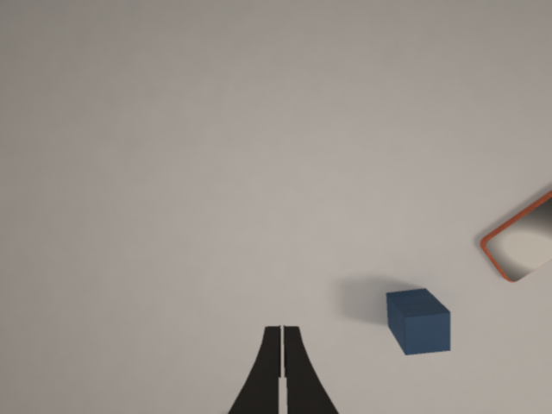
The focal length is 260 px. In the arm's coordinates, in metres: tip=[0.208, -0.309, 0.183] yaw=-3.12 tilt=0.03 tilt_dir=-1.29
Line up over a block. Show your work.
Block: at (418, 322)
Going straight down, the gripper lands at: (281, 219)
Gap right in the picture: about 0.147 m
Gap up in the picture: about -0.101 m
Picture right, in the arm's axes = (cos(yaw), sin(yaw)) = (cos(-3.12), sin(-3.12)) = (-1.000, -0.022)
Picture up, in the arm's axes = (-sin(yaw), cos(yaw)) = (0.022, -1.000)
Move = gap right * picture right + gap up * picture up = 0.147 * (-1.000, -0.022) + (-0.101) * (0.022, -1.000) = (-0.149, 0.098) m
Target = tip + move = (0.208, -0.309) + (-0.149, 0.098) = (0.059, -0.211) m
Distance to move = sqrt((-0.149)^2 + 0.098^2) = 0.178 m
Lined up before the move (within 0.02 m)? 0.178 >= 0.02, so no
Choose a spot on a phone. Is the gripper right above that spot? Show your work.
Phone: at (522, 241)
Going straight down, the gripper lands at: (281, 219)
Gap right in the picture: about 0.278 m
Gap up in the picture: about -0.025 m
Picture right, in the arm's axes = (cos(yaw), sin(yaw)) = (cos(-3.12), sin(-3.12)) = (-1.000, -0.022)
Picture up, in the arm's axes = (-sin(yaw), cos(yaw)) = (0.022, -1.000)
Move = gap right * picture right + gap up * picture up = 0.278 * (-1.000, -0.022) + (-0.025) * (0.022, -1.000) = (-0.279, 0.019) m
Target = tip + move = (0.208, -0.309) + (-0.279, 0.019) = (-0.071, -0.290) m
Distance to move = sqrt((-0.279)^2 + 0.019^2) = 0.280 m
Lined up (within 0.02 m)? 0.280 >= 0.02, so no
